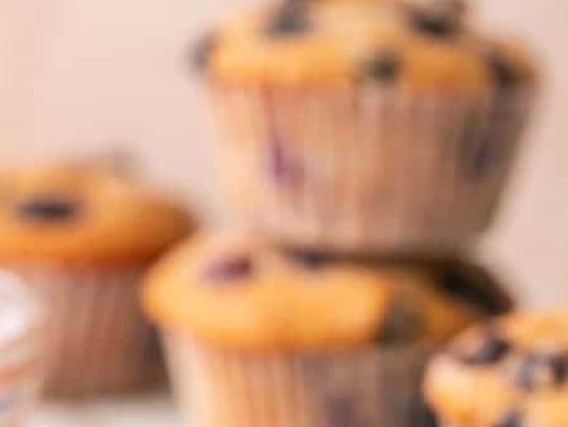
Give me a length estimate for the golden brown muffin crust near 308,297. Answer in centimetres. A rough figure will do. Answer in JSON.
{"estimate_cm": 7}
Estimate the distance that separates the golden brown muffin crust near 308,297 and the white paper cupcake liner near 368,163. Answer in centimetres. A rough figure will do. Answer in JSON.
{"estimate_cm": 3}
